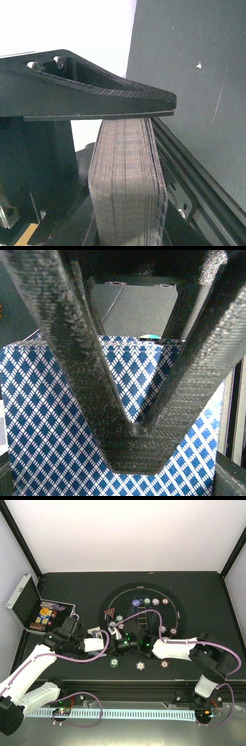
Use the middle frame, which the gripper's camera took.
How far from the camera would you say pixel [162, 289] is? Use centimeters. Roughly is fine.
23 centimeters.
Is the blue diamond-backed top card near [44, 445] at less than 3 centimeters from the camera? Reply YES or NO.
NO.
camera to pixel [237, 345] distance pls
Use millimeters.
42 millimeters.
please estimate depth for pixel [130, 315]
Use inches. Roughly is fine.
9 inches.
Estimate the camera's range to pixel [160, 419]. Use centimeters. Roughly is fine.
5 centimeters.
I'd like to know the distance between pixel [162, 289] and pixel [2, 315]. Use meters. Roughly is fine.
0.19 meters.
